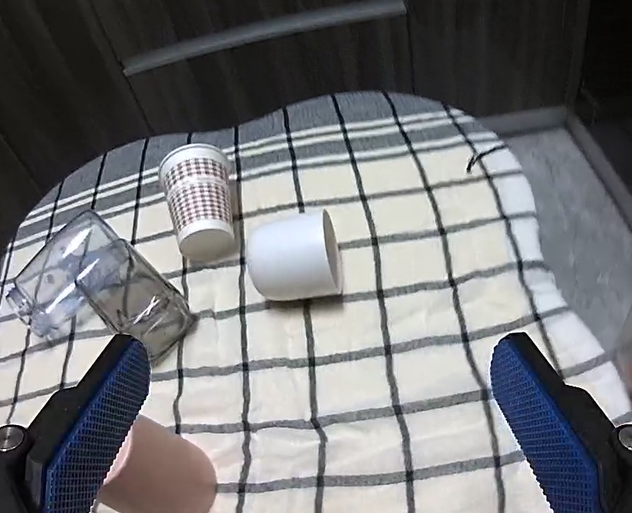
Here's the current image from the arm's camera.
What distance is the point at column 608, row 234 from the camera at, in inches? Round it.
36 inches
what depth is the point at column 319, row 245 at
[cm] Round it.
35 centimeters
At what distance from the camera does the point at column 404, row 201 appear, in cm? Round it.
44 centimeters
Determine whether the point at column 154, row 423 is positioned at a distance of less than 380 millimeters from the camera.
yes
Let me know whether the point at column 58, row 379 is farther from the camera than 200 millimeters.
yes
